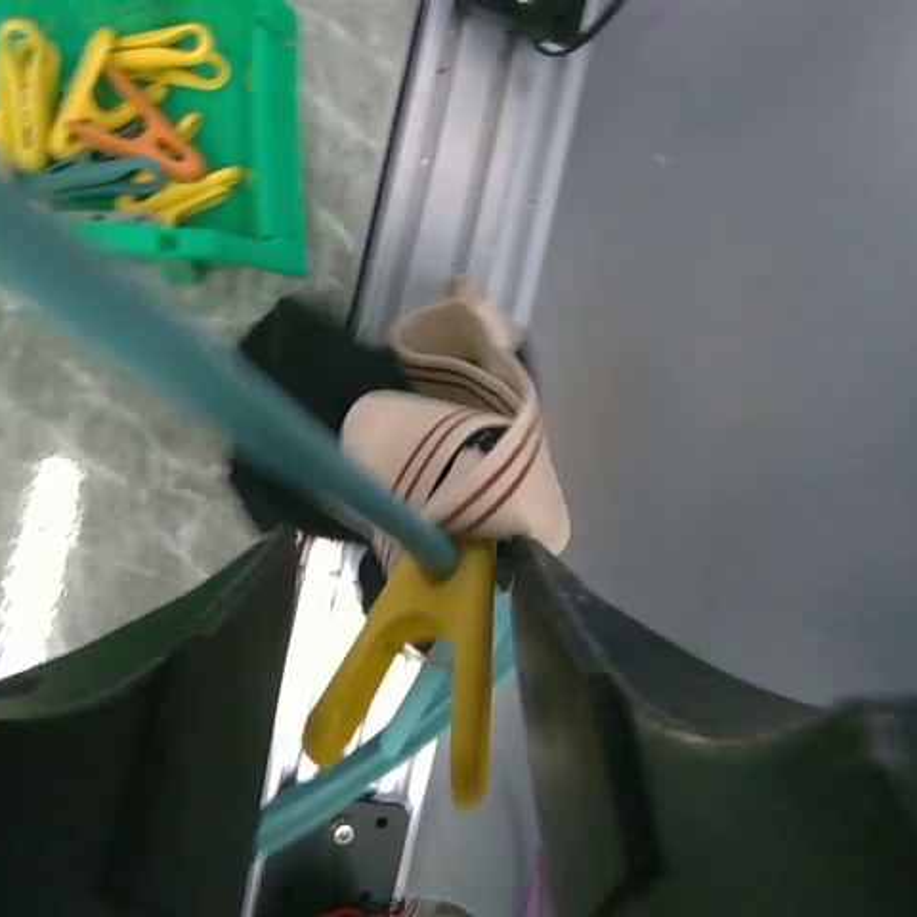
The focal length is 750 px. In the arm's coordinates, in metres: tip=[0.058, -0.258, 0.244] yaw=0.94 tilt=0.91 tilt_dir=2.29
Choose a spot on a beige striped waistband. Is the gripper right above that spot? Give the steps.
Beige striped waistband: pixel (465, 440)
Spot straight below the gripper: (403, 552)
Gap right in the picture ≈ 0.017 m
Gap up in the picture ≈ 0.022 m
Picture right, in the arm's axes = (cos(yaw), sin(yaw)) = (cos(0.94), sin(0.94)) = (0.590, 0.808)
Picture up, in the arm's axes = (-sin(yaw), cos(yaw)) = (-0.808, 0.590)
Move = gap right * picture right + gap up * picture up = 0.017 * (0.590, 0.808) + 0.022 * (-0.808, 0.590) = (-0.008, 0.027) m
New position = tip + move = (0.058, -0.258) + (-0.008, 0.027) = (0.050, -0.231) m
Length of the move = sqrt((-0.008)^2 + 0.027^2) = 0.028 m
Lined up (within 0.02 m)? 0.028 >= 0.02, so no
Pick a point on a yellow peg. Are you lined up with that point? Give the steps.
Yellow peg: pixel (436, 631)
Spot straight below the gripper: (403, 552)
Gap right in the picture ≈ 0.007 m
Gap up in the picture ≈ -0.017 m
Picture right, in the arm's axes = (cos(yaw), sin(yaw)) = (cos(0.94), sin(0.94)) = (0.590, 0.808)
Picture up, in the arm's axes = (-sin(yaw), cos(yaw)) = (-0.808, 0.590)
Move = gap right * picture right + gap up * picture up = 0.007 * (0.590, 0.808) + (-0.017) * (-0.808, 0.590) = (0.018, -0.004) m
New position = tip + move = (0.058, -0.258) + (0.018, -0.004) = (0.076, -0.262) m
Length of the move = sqrt(0.018^2 + (-0.004)^2) = 0.018 m
Lined up (within 0.02 m)? 0.018 < 0.02, so yes
